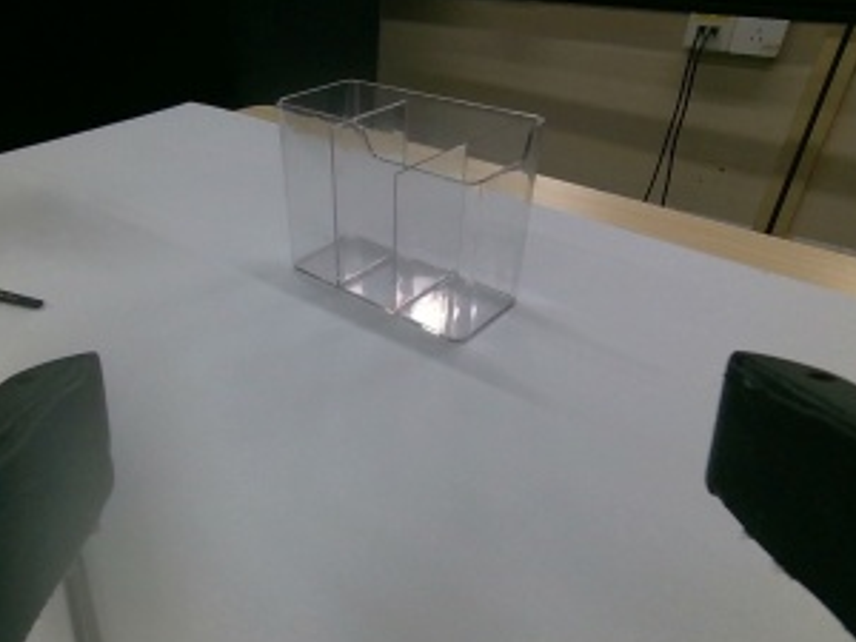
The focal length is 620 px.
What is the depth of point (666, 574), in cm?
20.5
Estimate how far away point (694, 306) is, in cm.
33.5
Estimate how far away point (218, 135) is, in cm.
59.9
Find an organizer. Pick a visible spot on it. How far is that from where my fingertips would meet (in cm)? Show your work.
Where the fingertips would meet: pixel (399, 368), depth: about 11.2 cm
Organizer: pixel (463, 152), depth: about 31.7 cm
Ahead = object depth - fingertip depth = 31.7 - 11.2 = 20.5 cm
Right of the fingertips: about 4.9 cm
Down from the fingertips: about -9.9 cm
Total distance = sqrt(ahead^2 + right^2 + down^2) = sqrt(20.5^2 + 4.9^2 + (-9.9)^2) = 23.3 cm
